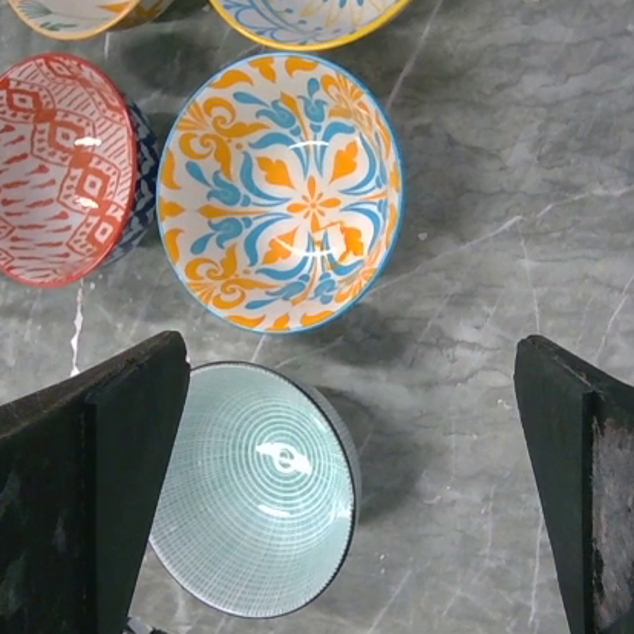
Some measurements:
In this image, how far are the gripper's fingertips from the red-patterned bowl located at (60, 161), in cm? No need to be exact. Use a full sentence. The distance from the fingertips to the red-patterned bowl located at (60, 161) is 28 centimetres.
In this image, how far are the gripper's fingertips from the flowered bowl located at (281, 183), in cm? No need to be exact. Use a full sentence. The distance from the fingertips to the flowered bowl located at (281, 183) is 18 centimetres.
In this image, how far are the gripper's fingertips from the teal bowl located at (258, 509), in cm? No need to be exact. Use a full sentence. The distance from the fingertips to the teal bowl located at (258, 509) is 20 centimetres.
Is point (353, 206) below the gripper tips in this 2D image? No.
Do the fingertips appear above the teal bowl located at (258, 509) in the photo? Yes.
